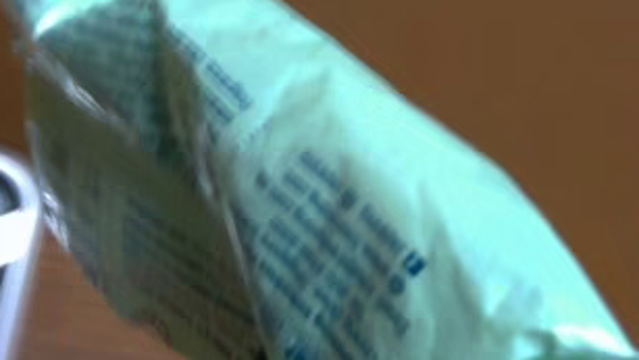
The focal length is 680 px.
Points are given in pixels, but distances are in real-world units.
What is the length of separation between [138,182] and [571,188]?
33.6cm

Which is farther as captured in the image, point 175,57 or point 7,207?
point 7,207

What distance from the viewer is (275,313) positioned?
0.079 meters

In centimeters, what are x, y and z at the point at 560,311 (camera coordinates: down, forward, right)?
(1.3, 7.1, 2.5)

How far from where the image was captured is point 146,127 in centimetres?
9.6

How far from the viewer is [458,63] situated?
320mm

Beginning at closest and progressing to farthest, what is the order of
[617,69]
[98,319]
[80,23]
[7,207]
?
[80,23], [7,207], [617,69], [98,319]

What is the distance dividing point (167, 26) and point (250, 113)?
0.019m

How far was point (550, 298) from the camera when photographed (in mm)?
71

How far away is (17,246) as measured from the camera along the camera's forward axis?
0.267m

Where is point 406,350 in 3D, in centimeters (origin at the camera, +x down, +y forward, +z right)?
(1.7, 7.1, 0.9)

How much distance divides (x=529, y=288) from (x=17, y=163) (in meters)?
0.249

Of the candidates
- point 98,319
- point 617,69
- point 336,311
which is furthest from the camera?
point 98,319

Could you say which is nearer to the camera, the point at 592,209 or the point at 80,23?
the point at 80,23

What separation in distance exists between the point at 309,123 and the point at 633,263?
42.4cm

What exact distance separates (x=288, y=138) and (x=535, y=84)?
0.275 m

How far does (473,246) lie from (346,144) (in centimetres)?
1.9

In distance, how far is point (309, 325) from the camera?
3.02 inches

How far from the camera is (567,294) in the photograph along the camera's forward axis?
0.239ft

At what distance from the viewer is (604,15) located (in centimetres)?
29.7

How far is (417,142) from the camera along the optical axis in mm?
81

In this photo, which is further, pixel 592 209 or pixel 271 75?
pixel 592 209

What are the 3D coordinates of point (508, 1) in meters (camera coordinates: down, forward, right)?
(-0.080, 0.293, 0.084)
